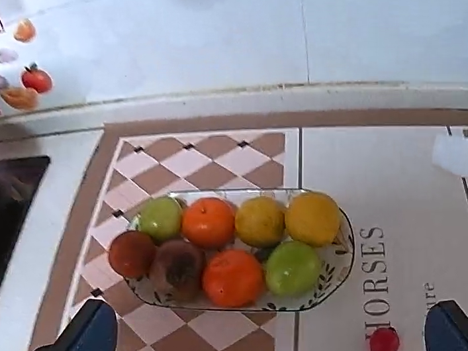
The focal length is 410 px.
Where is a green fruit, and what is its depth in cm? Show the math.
Position in the image: (292, 268)
Opposite edges: (281, 296), (302, 243)
Apparent span = sqrt((302 - 281)^2 + (296 - 243)^2) = 57 px
Real span: about 5.8 cm
Depth = focal length * real span / apparent span = 410 * 5.8 / 57 = 41.7 cm
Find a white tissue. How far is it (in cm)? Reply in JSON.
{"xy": [461, 155], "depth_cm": 51.7}
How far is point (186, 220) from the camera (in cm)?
46.0
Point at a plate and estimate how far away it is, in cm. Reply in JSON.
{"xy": [336, 256], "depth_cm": 44.8}
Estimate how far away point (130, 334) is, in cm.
43.2
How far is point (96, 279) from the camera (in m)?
0.48
